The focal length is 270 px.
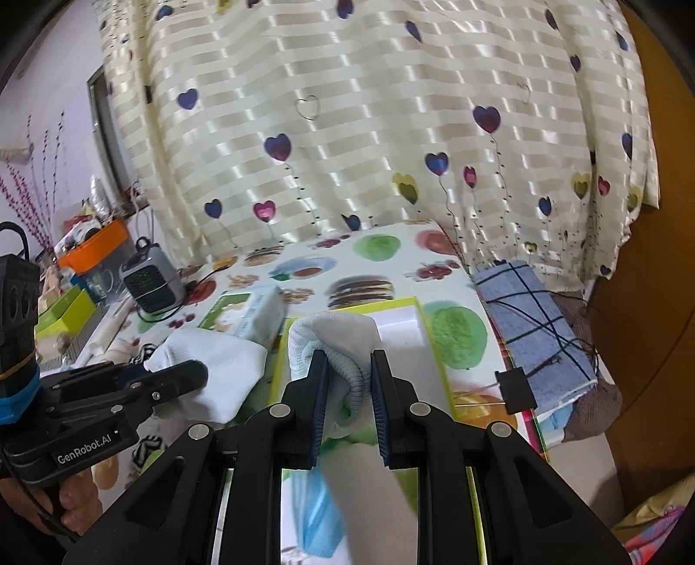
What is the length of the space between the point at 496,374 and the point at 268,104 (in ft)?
1.911

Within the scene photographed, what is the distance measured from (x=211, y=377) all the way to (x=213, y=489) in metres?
0.108

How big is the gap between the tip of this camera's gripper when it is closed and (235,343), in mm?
80

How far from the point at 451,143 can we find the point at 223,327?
0.489 m

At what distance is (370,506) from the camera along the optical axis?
0.121 m

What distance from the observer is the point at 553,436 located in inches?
14.71

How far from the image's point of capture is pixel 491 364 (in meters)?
0.234

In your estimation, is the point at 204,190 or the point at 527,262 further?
the point at 527,262

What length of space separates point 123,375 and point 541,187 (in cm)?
73.8

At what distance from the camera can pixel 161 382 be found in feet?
0.388

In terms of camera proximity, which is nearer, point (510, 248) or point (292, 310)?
point (292, 310)

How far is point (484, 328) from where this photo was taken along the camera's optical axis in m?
0.273

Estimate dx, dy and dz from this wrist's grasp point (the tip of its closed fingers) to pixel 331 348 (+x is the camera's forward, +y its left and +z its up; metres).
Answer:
(-0.015, 0.007, 0.012)

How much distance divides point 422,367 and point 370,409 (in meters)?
0.147

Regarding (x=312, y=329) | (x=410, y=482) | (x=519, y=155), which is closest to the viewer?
(x=312, y=329)

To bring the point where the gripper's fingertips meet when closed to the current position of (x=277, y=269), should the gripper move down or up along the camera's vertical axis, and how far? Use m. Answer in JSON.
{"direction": "up", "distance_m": 0.078}

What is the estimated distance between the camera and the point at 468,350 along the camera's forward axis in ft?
0.843

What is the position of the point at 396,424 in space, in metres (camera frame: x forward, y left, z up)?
(0.073, -0.015, -0.040)

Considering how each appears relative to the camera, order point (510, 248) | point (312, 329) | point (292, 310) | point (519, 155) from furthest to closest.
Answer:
point (510, 248)
point (519, 155)
point (292, 310)
point (312, 329)

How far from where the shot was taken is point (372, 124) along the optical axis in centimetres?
44.8

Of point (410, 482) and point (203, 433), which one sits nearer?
point (203, 433)

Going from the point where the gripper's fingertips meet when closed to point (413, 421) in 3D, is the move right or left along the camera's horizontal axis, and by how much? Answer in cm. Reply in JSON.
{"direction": "right", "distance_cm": 1.9}

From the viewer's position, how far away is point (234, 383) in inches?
5.96

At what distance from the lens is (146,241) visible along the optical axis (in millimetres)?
415

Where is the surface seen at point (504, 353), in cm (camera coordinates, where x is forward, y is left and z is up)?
(24.0, -16.7, -6.5)

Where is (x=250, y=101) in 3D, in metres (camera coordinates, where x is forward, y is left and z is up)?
(0.424, 0.195, 0.391)

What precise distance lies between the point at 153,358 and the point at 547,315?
633 millimetres
